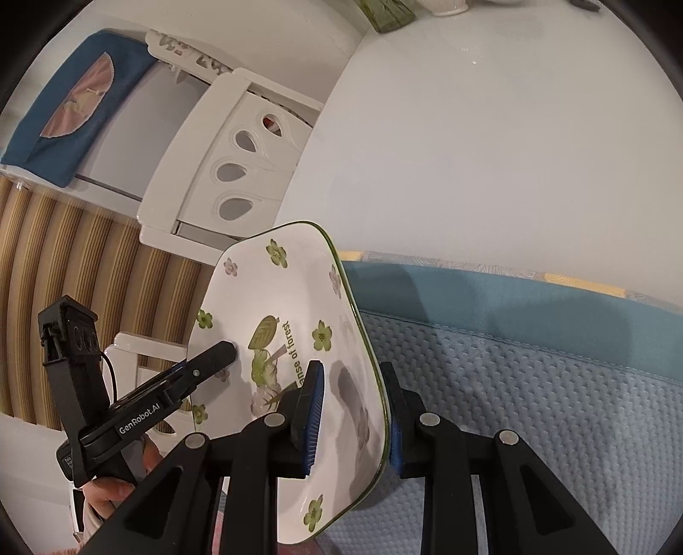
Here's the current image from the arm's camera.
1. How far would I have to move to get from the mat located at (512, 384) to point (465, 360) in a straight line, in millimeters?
34 mm.
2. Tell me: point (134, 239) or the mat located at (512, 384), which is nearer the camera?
The mat located at (512, 384).
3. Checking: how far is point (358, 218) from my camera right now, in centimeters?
23.6 cm.
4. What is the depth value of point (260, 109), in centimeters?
34.8 cm.
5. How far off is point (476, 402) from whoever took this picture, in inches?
5.2 in.
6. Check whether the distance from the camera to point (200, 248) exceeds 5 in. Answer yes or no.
Yes.
